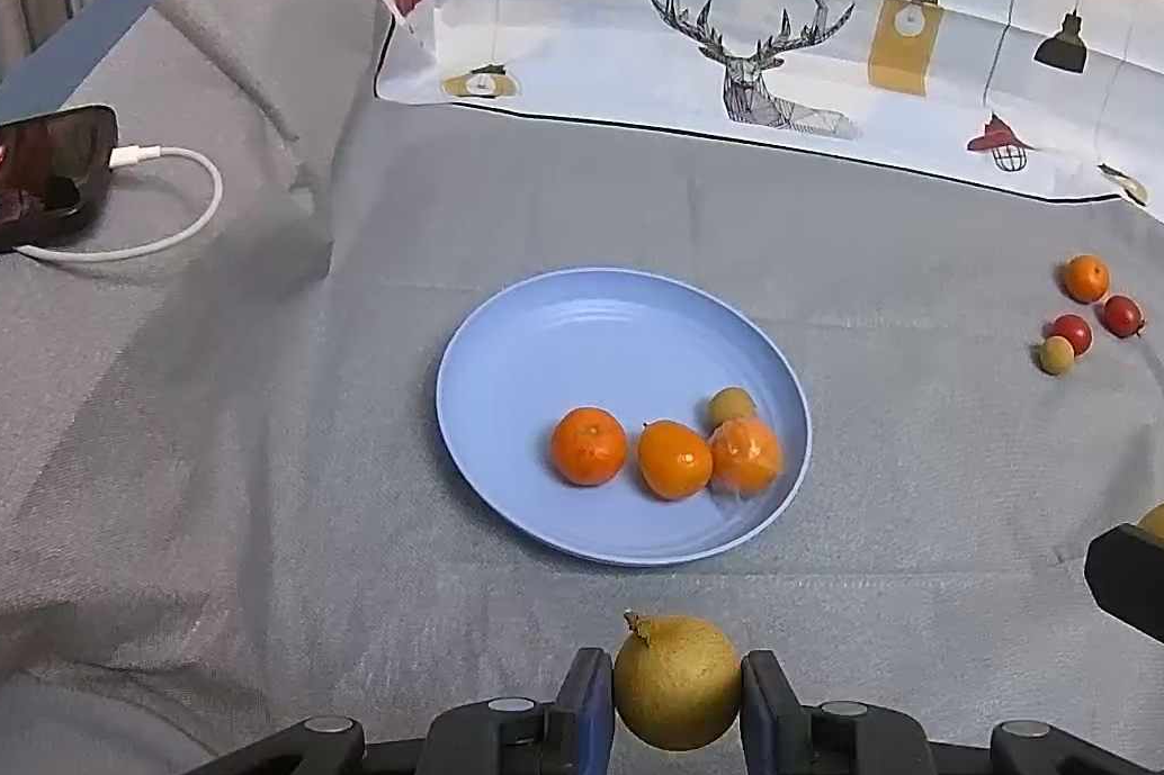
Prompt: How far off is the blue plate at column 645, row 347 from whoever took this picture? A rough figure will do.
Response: ~48cm

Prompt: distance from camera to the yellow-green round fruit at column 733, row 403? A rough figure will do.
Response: ~45cm

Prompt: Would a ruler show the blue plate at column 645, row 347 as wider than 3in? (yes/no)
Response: yes

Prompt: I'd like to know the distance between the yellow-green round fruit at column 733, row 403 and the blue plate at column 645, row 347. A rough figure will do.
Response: ~7cm

